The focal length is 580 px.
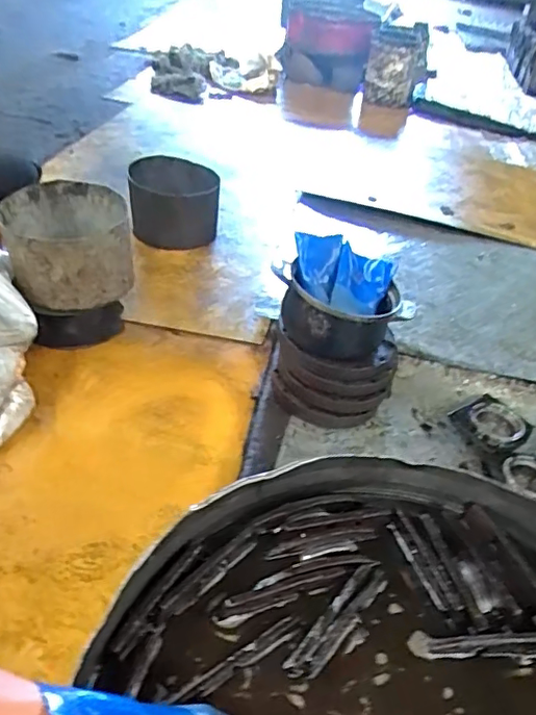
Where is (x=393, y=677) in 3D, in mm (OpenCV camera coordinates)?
(117, 297, 512)

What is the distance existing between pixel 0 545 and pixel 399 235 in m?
1.600

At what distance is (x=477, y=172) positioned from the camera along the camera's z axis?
8.365 feet

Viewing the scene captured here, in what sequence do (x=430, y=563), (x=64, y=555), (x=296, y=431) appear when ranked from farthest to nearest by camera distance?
(x=296, y=431)
(x=64, y=555)
(x=430, y=563)

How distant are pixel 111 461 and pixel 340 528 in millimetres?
657

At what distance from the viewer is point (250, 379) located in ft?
4.511

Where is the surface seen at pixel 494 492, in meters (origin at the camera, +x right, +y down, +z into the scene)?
(0.257, 0.154, 0.641)

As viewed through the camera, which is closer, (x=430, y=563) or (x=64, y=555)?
(x=430, y=563)

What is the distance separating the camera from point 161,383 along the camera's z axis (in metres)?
1.334

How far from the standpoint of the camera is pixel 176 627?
0.528 m

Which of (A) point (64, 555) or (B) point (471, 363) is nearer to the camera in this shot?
(A) point (64, 555)

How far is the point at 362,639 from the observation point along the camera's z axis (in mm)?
537

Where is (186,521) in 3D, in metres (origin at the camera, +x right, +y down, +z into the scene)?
(-0.081, 0.165, 0.569)

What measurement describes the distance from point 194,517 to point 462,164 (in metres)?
2.440

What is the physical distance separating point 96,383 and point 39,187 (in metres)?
0.456

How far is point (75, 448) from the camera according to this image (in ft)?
3.843

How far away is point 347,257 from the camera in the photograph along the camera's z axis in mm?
1234

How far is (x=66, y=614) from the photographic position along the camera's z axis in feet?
2.909

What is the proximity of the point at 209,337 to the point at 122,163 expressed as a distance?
92.6 centimetres

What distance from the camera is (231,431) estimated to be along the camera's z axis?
1.232m

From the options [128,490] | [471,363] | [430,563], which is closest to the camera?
[430,563]

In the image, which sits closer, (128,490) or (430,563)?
(430,563)

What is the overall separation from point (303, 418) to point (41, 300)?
63.1 centimetres
